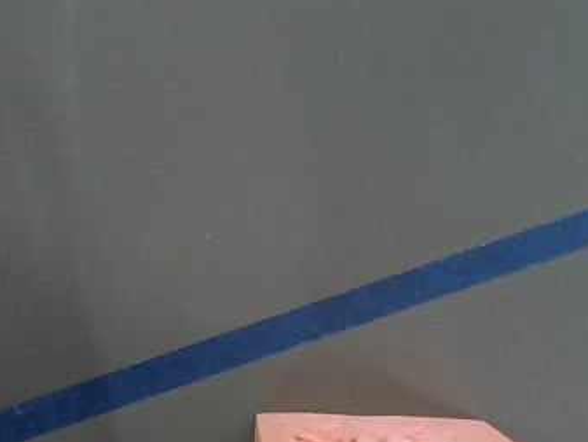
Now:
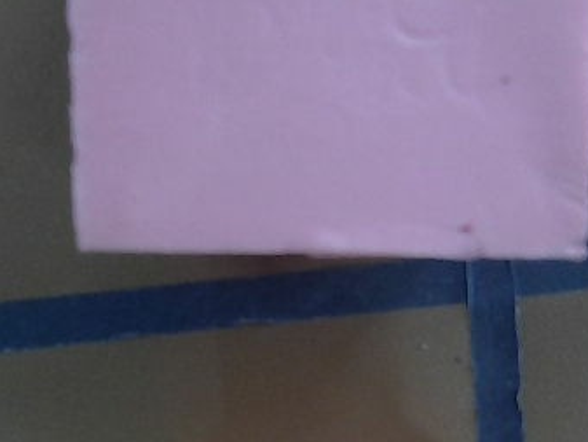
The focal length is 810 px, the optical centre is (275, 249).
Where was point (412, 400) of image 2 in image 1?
out of view
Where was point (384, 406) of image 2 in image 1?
out of view
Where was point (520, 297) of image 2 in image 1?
out of view
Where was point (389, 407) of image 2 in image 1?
out of view
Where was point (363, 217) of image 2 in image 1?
out of view
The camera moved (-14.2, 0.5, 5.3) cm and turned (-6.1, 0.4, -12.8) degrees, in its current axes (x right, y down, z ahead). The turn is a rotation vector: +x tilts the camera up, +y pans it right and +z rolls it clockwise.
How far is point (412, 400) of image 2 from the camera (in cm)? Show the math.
In image 1: out of view, so can't triangulate
Estimated depth ≈ 16.2 cm
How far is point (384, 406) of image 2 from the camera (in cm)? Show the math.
In image 1: out of view, so can't triangulate
Estimated depth ≈ 16.2 cm
